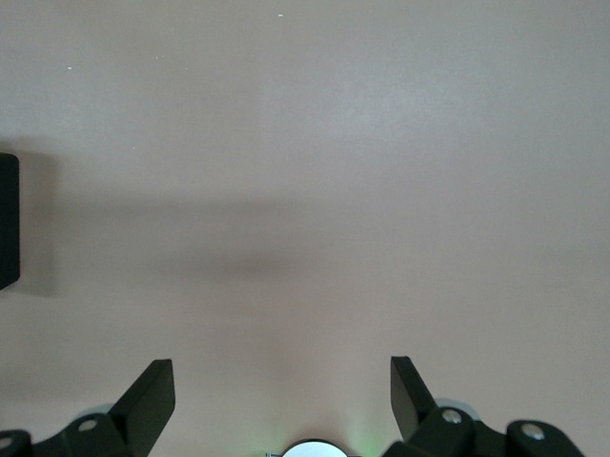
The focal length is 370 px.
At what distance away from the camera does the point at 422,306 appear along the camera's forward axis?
639 mm

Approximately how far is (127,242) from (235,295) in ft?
0.68

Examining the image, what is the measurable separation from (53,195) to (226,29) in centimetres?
39.7

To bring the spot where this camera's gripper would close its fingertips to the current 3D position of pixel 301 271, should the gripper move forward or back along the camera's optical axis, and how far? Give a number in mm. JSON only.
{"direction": "forward", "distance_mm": 469}

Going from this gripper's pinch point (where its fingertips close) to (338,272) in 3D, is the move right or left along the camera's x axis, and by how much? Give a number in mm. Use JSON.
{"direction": "right", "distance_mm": 64}

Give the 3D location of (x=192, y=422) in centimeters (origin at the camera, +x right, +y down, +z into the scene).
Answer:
(-22.2, 37.1, 70.4)

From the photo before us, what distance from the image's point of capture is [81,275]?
0.65 meters

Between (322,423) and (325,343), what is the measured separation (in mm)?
168

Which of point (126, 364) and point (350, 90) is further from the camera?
point (126, 364)

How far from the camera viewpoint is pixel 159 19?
0.55 metres

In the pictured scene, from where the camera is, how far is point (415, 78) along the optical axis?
561mm

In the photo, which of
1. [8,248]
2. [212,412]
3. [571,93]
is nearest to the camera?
[571,93]

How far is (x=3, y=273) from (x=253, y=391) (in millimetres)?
464

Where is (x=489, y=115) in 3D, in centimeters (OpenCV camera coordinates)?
(28.3, -17.8, 56.9)

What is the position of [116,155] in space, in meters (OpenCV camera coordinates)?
(-0.312, -0.122, 0.600)

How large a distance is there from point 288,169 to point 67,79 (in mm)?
377

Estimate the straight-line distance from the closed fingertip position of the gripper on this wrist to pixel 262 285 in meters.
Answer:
0.48

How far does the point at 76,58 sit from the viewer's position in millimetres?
570

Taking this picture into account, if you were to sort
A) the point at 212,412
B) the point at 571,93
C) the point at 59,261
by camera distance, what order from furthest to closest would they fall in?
the point at 212,412
the point at 59,261
the point at 571,93

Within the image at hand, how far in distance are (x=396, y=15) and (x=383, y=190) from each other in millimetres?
262

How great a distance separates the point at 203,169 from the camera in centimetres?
60.1

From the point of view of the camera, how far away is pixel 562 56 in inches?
21.57

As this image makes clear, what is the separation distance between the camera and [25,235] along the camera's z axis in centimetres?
63.2

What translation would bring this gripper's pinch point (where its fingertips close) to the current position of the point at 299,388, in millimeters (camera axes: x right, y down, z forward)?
(-3, 235, 517)

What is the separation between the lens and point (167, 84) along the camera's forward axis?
1.883 ft

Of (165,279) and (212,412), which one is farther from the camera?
(212,412)

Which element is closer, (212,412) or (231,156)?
(231,156)
